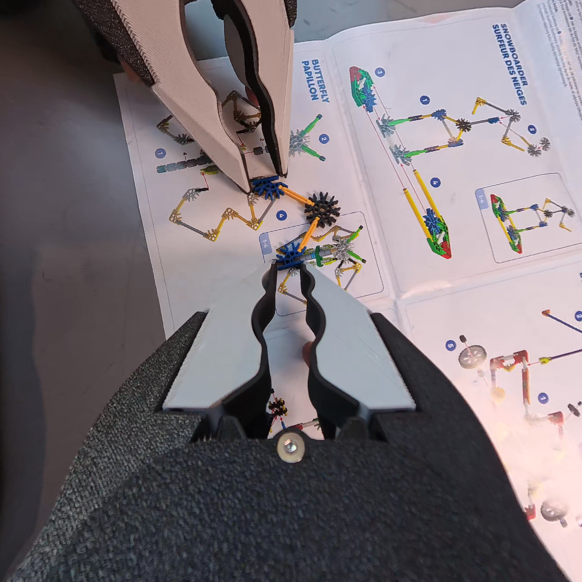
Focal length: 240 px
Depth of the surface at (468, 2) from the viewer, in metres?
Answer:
0.178
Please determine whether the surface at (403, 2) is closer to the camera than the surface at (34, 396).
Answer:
no
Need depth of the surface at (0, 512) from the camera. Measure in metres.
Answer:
0.134
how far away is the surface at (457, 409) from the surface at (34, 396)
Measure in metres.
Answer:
0.209
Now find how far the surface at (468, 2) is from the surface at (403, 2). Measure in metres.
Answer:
0.048
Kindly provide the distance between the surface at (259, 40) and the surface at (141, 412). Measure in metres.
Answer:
0.153
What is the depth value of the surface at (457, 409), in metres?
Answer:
0.063
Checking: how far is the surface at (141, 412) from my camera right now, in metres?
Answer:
0.062
